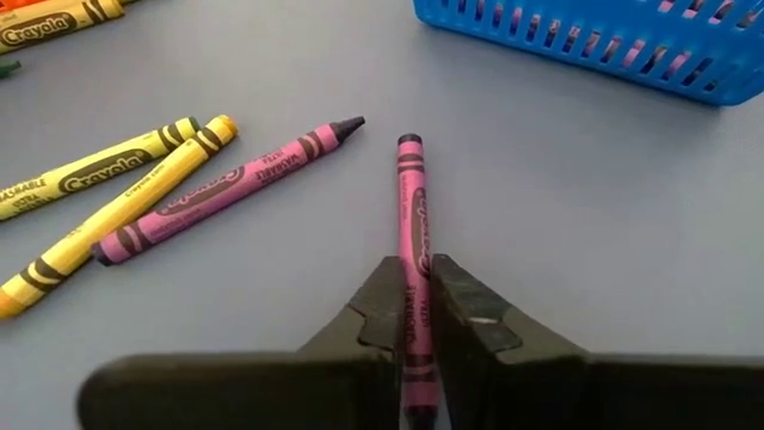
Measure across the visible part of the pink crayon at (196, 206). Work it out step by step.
Real span ≈ 9.2 cm
Endpoints: (96, 258), (364, 120)
Span in pixels = √((364 - 96)² + (258 - 120)²) = 301 px
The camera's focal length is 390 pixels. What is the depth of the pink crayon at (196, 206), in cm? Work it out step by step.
Distance = focal length · real span / span in pixels = 390 · 9.2 / 301 = 11.9 cm
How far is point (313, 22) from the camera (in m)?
0.169
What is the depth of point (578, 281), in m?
0.107
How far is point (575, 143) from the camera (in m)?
0.131
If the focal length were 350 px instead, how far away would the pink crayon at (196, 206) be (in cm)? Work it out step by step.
Distance = focal length · real span / span in pixels = 350 · 9.2 / 301 = 10.7 cm
